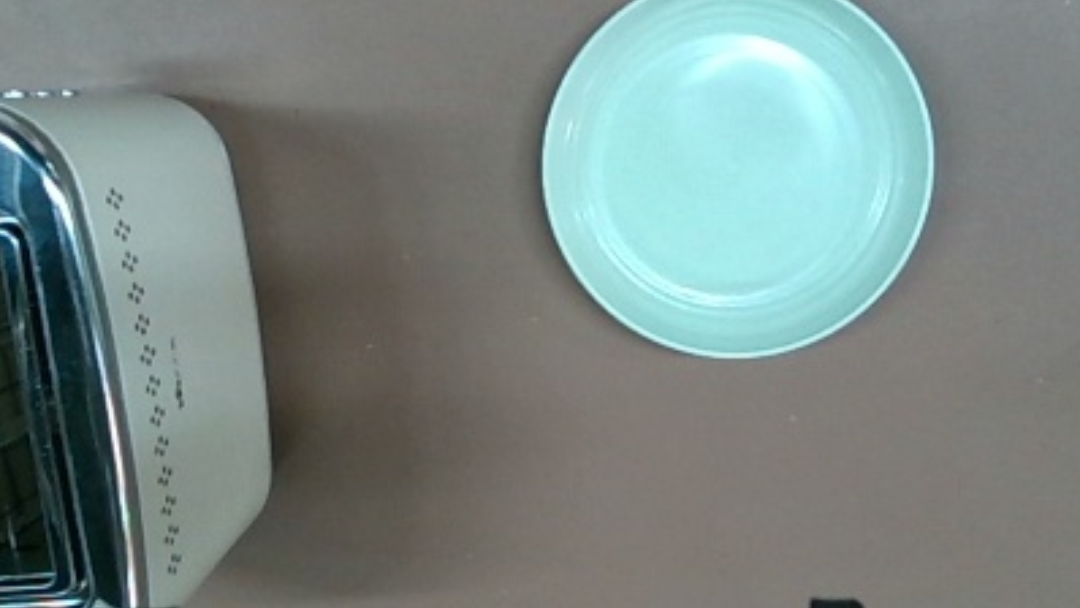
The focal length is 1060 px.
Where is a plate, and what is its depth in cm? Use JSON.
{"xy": [739, 147], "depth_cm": 55.1}
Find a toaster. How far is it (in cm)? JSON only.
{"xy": [47, 237], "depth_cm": 39.2}
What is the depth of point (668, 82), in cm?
54.6
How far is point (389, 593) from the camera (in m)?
0.600
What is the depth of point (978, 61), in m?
0.547
